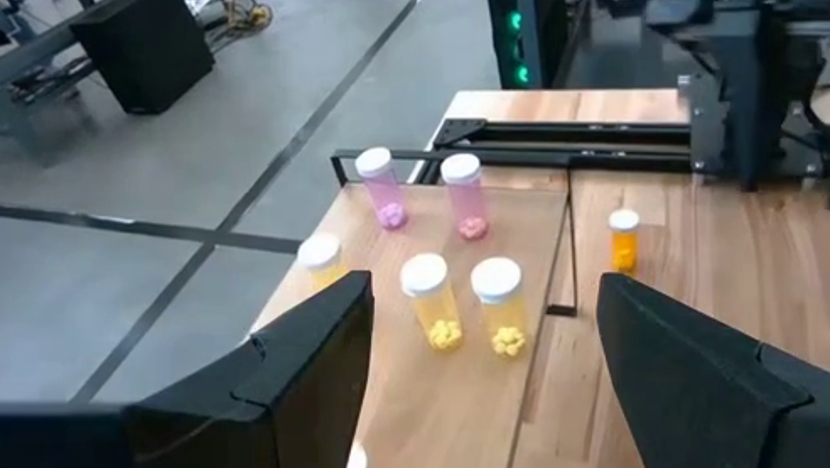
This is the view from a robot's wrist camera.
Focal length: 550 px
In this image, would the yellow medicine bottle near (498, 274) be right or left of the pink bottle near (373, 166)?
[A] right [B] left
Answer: [A] right
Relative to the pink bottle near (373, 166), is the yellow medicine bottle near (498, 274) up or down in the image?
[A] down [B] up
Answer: [A] down
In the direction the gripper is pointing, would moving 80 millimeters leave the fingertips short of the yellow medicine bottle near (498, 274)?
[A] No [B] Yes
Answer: [B] Yes
